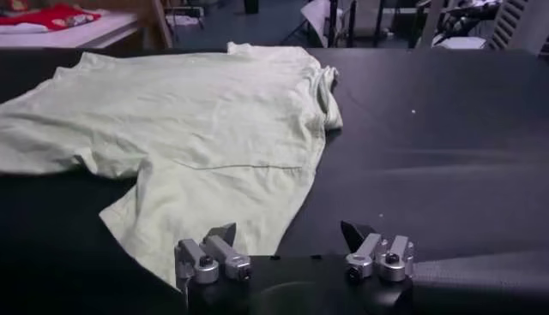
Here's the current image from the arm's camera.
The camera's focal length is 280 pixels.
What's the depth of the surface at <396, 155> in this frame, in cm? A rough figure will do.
34 cm
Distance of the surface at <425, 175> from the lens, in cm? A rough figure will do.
31 cm
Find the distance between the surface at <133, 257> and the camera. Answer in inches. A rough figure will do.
9 in
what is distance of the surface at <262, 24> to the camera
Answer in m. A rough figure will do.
4.33 m
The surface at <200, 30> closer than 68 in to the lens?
No
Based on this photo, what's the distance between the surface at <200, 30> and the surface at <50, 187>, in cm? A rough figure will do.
431 cm
